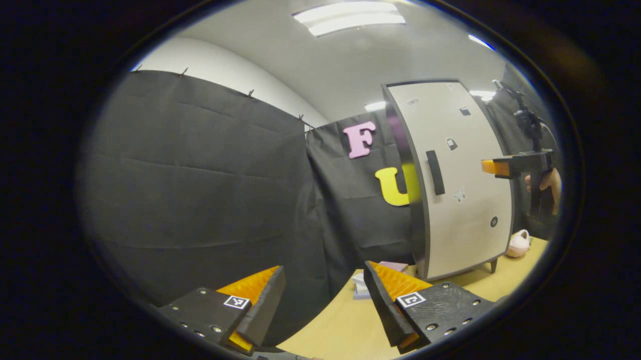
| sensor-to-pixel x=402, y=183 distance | 967 millimetres |
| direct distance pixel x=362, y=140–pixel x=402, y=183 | 490 millimetres |
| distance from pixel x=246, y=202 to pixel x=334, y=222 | 631 millimetres |
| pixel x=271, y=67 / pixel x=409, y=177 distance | 2074 millimetres |
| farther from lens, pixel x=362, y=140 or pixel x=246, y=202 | Pixel x=362, y=140 |
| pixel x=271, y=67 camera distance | 1439 millimetres |
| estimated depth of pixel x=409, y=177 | 543 millimetres |
